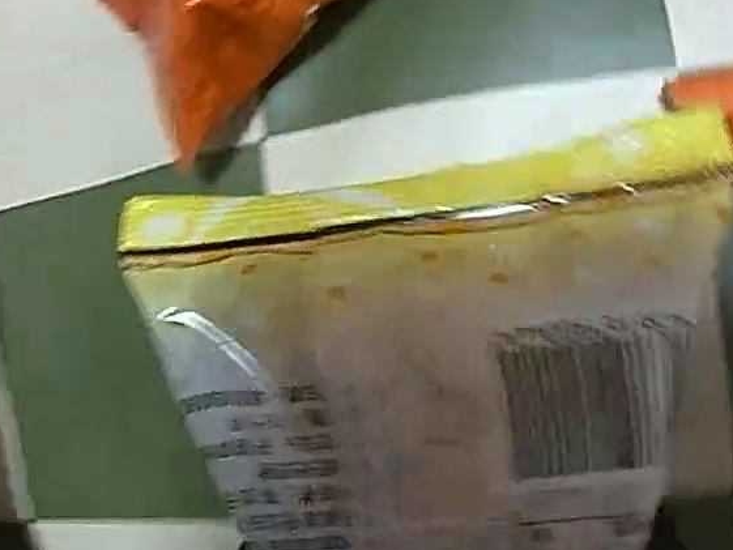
Compute the depth of the yellow packet near (426, 380) in camera coordinates. (in cm) Roughly is fine. Answer: 9 centimeters.
Teleop here, how wide is the barcode near (586, 387) so I can set the jaws? (in cm) Roughly is fine. Answer: 2 centimeters.
